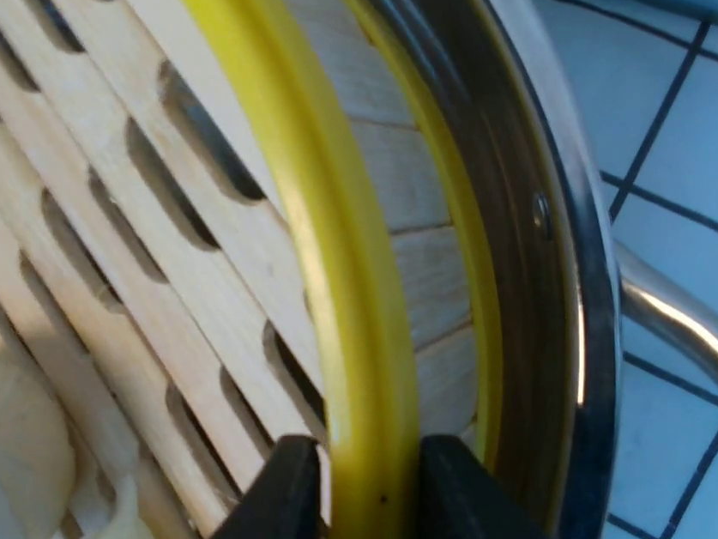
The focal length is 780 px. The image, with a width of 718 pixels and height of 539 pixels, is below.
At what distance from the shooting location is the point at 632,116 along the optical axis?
211 mm

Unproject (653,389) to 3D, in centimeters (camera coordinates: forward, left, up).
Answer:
(20.5, -7.7, -3.1)

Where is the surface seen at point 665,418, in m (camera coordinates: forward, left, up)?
(0.204, -0.080, -0.039)

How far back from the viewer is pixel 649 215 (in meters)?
0.208

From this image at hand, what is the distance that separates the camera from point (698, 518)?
0.201 meters

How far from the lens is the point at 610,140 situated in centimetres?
21.1

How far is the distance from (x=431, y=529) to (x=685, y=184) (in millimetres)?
142

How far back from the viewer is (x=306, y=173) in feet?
0.298

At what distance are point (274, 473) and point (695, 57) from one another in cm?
16.7

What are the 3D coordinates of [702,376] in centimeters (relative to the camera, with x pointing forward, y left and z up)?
(20.4, -8.9, -2.8)

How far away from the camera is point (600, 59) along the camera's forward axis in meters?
0.214

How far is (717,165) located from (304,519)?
0.525ft

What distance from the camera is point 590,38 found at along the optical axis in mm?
214

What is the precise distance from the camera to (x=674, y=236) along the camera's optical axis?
206 mm

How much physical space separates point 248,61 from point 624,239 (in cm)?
14.5

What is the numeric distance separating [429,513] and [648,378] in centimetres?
12.5

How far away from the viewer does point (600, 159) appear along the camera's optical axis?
21.2cm
